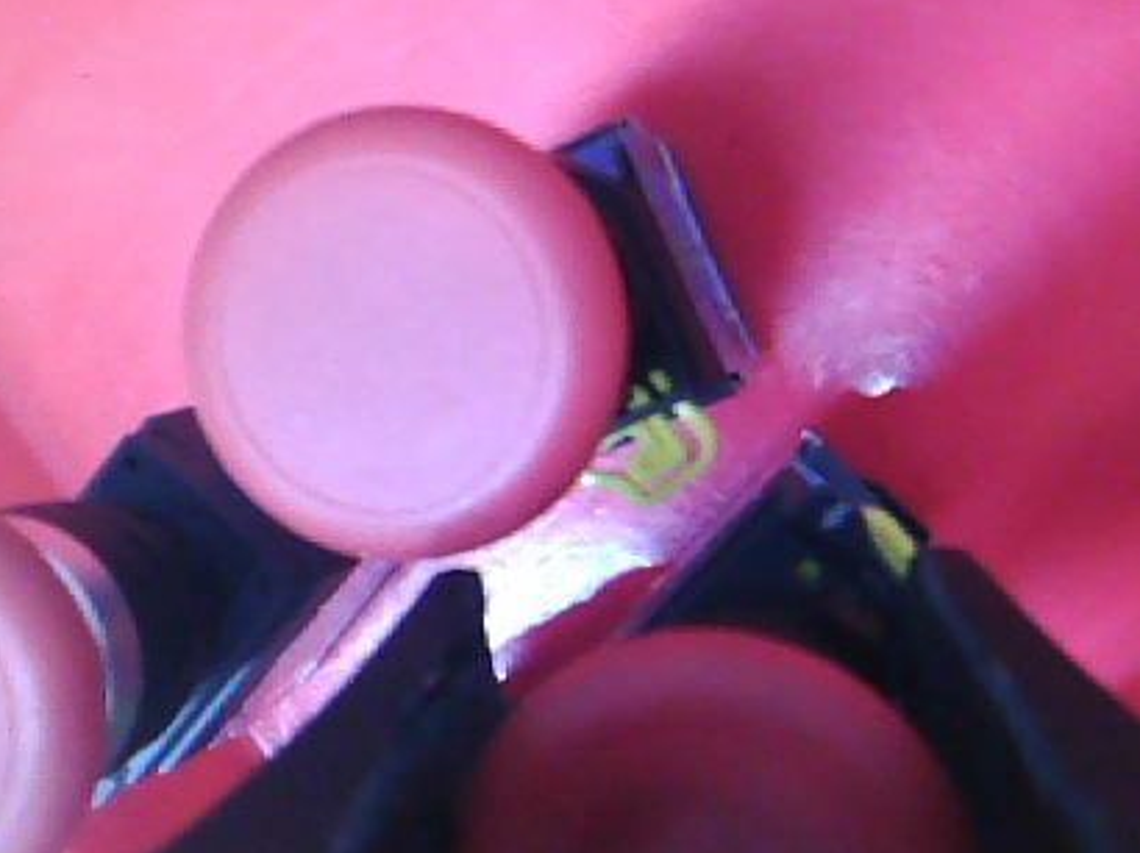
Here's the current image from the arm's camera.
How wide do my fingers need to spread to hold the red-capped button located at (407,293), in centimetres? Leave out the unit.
3.6
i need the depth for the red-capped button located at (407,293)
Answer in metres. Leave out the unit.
0.109
